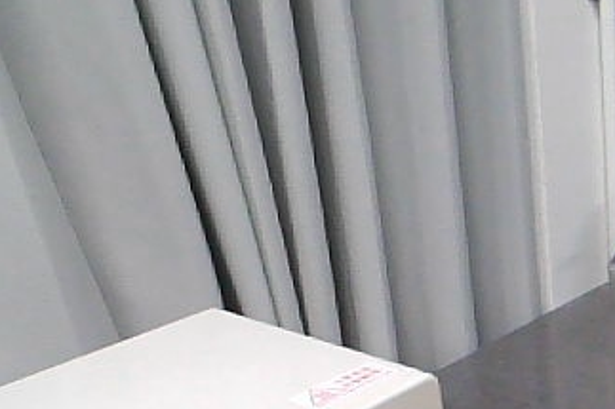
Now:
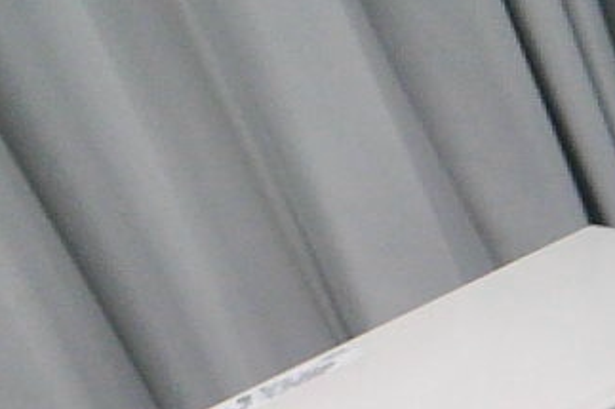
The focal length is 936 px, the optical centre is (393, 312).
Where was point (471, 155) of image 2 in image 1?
[104, 218]
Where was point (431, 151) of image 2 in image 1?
[59, 210]
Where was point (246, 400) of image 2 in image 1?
out of view
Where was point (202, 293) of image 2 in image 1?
out of view
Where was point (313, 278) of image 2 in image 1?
out of view
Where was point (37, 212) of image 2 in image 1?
out of view
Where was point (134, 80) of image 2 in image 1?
out of view
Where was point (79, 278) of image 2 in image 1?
out of view
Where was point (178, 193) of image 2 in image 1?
out of view
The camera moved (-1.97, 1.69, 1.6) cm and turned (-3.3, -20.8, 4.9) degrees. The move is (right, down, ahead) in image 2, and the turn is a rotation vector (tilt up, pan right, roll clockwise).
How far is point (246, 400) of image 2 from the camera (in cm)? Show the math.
Same point in image 1: out of view, so can't triangulate
Estimated depth ≈ 49.6 cm
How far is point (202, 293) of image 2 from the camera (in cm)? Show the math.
Same point in image 1: out of view, so can't triangulate
Estimated depth ≈ 63.4 cm
